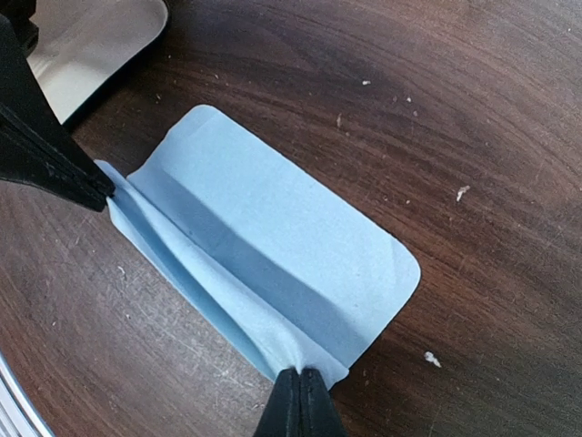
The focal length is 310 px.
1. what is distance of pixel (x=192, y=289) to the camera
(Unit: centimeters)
12.2 centimeters.
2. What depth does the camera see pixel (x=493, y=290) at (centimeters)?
10.6 centimeters.
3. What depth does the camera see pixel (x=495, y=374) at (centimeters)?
9.8 centimeters.
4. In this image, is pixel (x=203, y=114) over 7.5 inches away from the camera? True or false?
False.
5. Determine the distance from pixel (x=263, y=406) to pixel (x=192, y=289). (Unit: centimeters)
5.7 centimeters.
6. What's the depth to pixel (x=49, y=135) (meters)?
0.075 meters.
